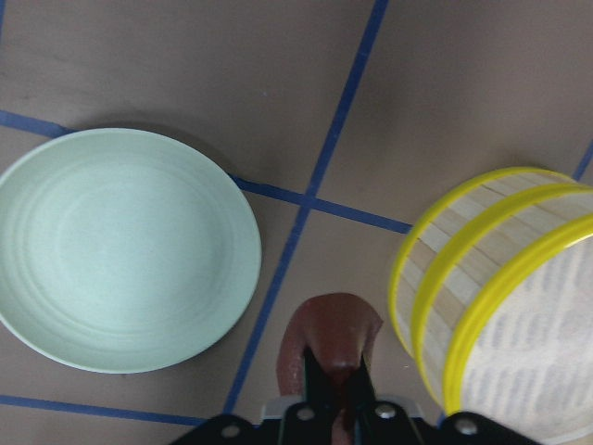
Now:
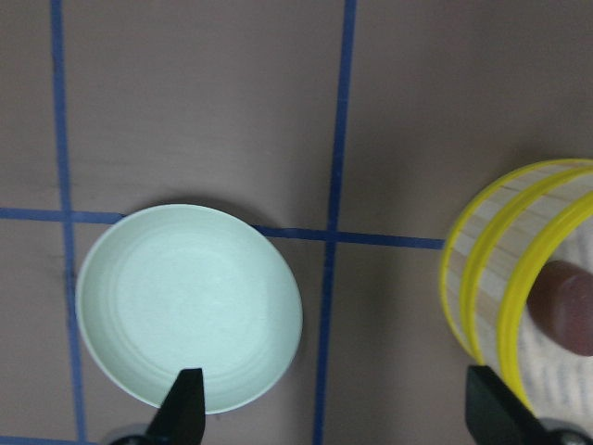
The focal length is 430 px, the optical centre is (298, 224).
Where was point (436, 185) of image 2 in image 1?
[425, 172]
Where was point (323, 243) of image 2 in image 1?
[297, 207]
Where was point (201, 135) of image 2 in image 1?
[184, 54]
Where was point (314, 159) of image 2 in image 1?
[310, 115]
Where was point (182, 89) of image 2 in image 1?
out of view
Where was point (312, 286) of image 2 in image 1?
[275, 254]
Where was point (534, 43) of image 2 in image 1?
[552, 48]
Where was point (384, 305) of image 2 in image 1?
[344, 283]
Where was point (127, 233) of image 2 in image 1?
[66, 155]
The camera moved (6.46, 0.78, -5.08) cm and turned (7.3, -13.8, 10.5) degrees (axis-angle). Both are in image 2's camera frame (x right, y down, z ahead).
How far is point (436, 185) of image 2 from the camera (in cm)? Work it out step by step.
In image 1: (425, 172)
Lens distortion: small
Without the rotation = (425, 172) rotated by (-7.3, 13.8, -10.5) degrees = (538, 190)
Parallax in x = 538 − 436 = 102 px
Pixels from centre = 538 − 298 = 240 px
Depth = (focal length × move right − pixels from centre × move ahead) / parallax = (430 × 6.46 − 240 × (-5.08)) / 102 = (2777.8 − (-1219.2)) / 102 = 3997 / 102 = 39.2 cm
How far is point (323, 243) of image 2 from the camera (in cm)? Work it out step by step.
In image 1: (297, 207)
Lens distortion: small
Without the rotation = (297, 207) rotated by (-7.3, 13.8, -10.5) degrees = (404, 253)
Parallax in x = 404 − 323 = 81 px
Pixels from centre = 404 − 298 = 106 px
Depth = (focal length × move right − pixels from centre × move ahead) / parallax = (430 × 6.46 − 106 × (-5.08)) / 81 = (2777.8 − (-538.48)) / 81 = 3316.28 / 81 = 40.9 cm
